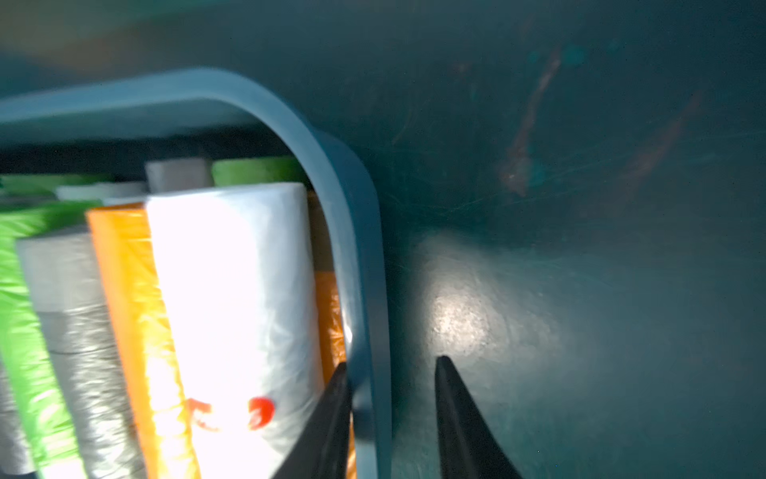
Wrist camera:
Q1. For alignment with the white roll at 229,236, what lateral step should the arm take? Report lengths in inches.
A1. 1.9 in to the left

